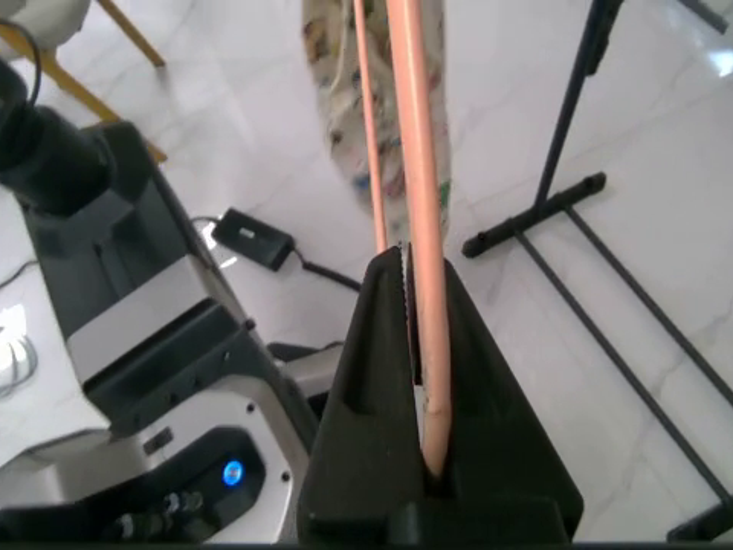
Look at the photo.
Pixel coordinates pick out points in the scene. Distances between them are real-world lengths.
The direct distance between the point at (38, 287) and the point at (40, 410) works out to 34 cm.
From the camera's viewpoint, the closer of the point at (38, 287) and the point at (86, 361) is the point at (86, 361).
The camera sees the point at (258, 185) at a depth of 137 cm.
